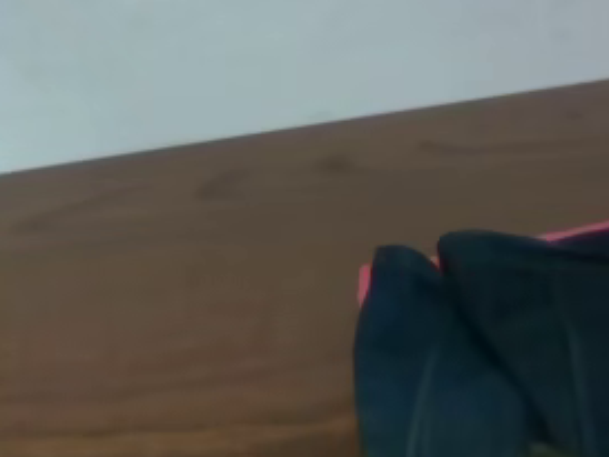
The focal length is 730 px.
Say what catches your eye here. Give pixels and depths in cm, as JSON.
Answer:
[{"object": "pale wall", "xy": [110, 3], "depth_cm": 54.3}]

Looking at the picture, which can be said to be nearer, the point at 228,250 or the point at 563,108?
the point at 228,250

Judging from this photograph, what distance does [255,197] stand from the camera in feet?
1.688

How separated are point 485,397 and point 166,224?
26.1 cm

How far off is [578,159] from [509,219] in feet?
0.302

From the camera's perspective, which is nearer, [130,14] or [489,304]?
[489,304]

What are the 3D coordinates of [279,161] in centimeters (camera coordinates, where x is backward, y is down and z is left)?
(-56.1, -5.1, 2.1)

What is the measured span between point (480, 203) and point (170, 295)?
204 millimetres

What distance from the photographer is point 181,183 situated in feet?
1.786

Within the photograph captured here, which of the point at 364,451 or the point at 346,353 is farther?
the point at 346,353

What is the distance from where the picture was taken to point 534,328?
33.7 centimetres

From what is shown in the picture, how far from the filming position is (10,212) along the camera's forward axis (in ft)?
1.713

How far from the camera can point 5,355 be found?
37.6 centimetres

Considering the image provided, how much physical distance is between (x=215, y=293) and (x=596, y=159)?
27.4 cm

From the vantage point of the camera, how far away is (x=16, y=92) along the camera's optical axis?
0.561 m

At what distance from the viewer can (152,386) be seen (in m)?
0.351

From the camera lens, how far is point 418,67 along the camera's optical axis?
2.008ft

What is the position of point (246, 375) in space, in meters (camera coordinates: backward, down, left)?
(-0.357, 0.073, 0.030)
